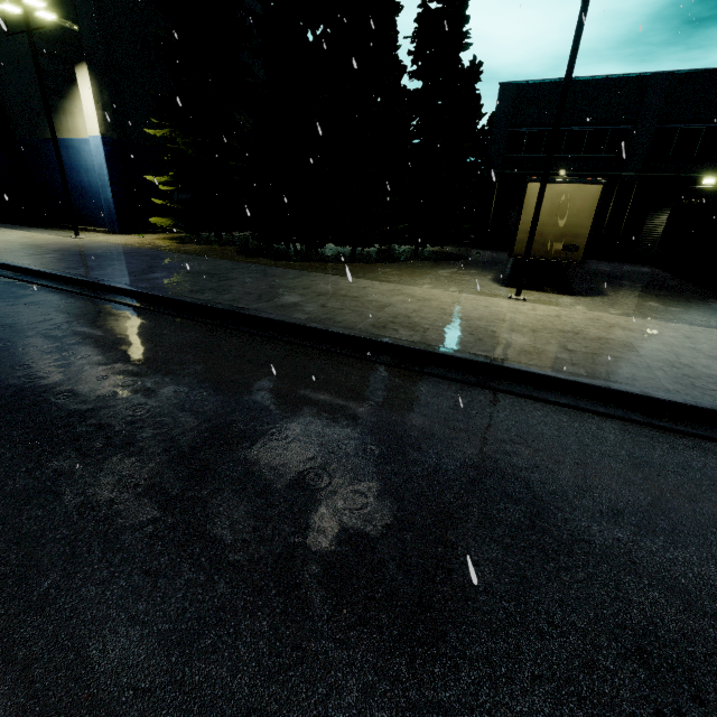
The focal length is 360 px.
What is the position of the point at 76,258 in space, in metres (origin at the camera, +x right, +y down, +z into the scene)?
(-10.05, -3.58, 12.79)

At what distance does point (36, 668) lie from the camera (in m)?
2.04

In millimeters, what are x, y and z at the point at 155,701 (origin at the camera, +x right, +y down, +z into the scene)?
(-1096, 1851, 1933)

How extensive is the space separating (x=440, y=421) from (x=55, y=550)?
12.9 feet

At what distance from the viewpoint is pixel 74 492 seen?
3.24 m

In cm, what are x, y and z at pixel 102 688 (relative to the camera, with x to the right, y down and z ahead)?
(-141, 182, 197)

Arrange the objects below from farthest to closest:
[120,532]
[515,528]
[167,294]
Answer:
1. [167,294]
2. [515,528]
3. [120,532]

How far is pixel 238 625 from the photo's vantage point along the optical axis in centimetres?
230

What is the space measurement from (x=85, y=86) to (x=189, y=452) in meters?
25.1

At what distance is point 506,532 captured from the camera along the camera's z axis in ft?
10.1

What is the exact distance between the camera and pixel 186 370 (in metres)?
5.64

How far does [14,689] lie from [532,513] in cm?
375

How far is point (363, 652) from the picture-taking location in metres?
2.20

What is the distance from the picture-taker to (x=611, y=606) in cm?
254

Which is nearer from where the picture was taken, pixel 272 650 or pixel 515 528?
pixel 272 650

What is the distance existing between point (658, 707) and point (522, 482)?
5.90 feet

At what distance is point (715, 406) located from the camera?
191 inches

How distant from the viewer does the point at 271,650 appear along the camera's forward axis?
7.16 ft

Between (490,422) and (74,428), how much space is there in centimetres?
501

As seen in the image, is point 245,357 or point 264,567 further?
point 245,357

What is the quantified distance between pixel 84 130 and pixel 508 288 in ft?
82.4

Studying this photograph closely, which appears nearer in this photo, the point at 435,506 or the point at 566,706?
the point at 566,706

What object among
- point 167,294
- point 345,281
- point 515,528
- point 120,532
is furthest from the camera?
point 345,281
